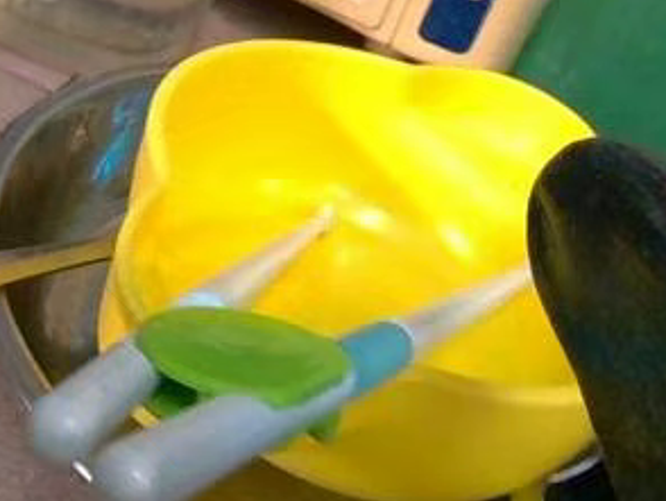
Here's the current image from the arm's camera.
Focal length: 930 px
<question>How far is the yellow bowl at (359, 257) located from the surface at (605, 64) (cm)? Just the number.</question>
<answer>12.5</answer>
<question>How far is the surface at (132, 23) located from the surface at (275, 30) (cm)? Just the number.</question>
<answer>6.5</answer>
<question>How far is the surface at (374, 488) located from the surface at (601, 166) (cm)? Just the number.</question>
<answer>8.6</answer>
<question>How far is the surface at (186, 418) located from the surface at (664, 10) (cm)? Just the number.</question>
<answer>24.3</answer>
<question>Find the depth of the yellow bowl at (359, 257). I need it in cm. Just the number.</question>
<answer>23.3</answer>
